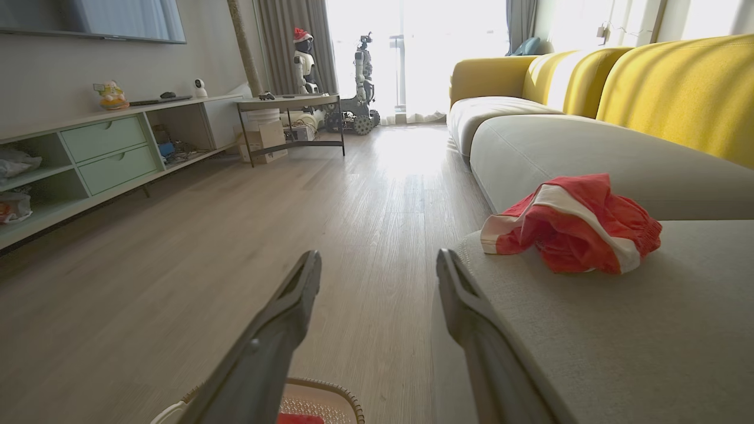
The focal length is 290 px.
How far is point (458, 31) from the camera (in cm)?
325.7
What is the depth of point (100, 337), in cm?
79.0
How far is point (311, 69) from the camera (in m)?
3.109
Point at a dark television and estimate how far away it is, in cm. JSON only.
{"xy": [111, 19], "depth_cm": 159.5}
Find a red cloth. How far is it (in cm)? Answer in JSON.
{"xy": [590, 230], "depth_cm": 28.0}
